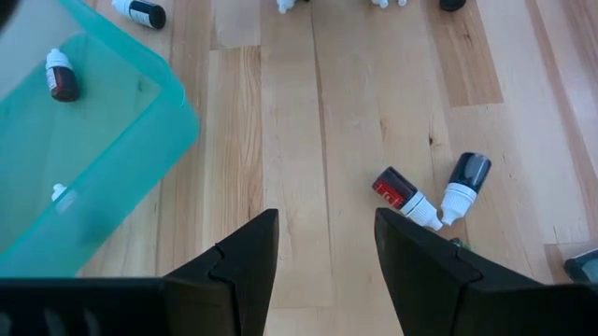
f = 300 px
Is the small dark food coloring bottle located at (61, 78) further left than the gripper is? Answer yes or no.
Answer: yes
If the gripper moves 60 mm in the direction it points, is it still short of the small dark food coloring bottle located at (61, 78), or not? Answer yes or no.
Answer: yes
